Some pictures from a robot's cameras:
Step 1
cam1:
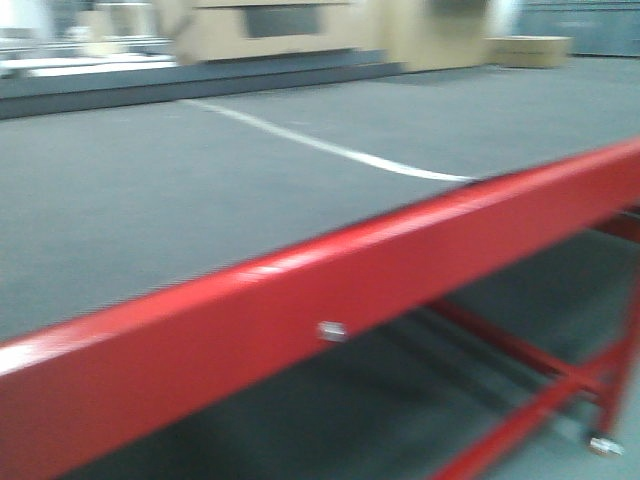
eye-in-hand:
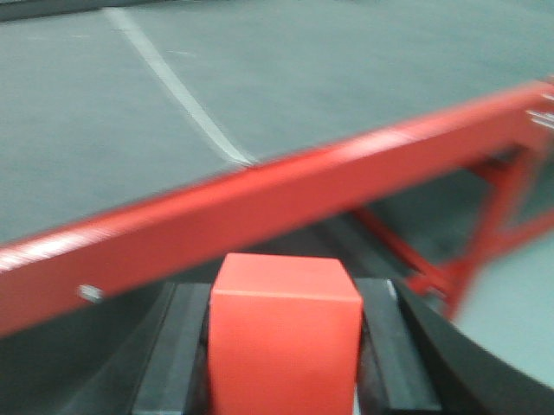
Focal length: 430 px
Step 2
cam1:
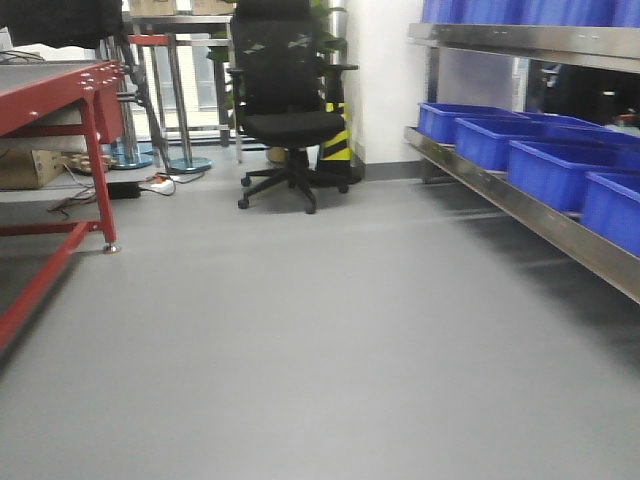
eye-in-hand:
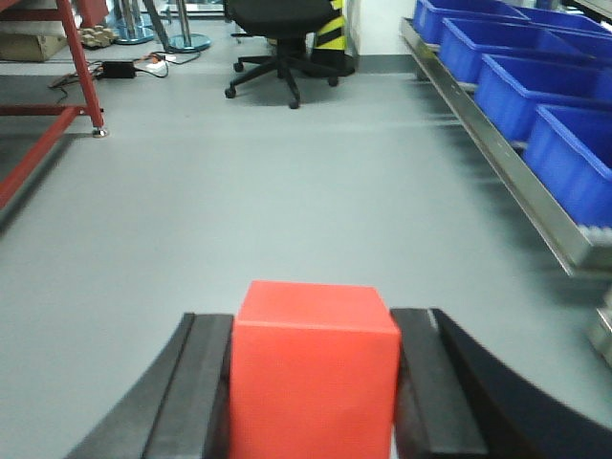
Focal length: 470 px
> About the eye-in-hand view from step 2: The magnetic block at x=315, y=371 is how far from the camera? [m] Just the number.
0.098
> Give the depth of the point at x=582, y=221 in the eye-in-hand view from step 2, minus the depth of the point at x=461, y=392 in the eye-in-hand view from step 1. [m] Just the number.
1.039
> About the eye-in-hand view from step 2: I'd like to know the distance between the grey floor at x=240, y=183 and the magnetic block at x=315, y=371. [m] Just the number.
1.860
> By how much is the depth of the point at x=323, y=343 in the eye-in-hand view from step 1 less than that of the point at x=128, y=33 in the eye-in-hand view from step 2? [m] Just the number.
3.313
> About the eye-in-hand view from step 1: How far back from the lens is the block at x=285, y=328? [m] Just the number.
0.092
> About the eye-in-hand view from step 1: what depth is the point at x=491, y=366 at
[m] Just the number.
0.074
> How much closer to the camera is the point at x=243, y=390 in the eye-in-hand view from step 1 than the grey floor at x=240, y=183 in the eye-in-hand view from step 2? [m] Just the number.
1.839
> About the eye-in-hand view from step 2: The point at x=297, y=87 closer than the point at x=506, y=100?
No.
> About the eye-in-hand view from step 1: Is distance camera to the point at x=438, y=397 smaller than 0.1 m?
Yes.
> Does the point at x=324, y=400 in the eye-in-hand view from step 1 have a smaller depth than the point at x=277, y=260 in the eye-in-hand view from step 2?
Yes.
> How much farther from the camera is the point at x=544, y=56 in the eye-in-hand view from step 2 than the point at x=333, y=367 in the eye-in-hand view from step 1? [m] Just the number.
1.670
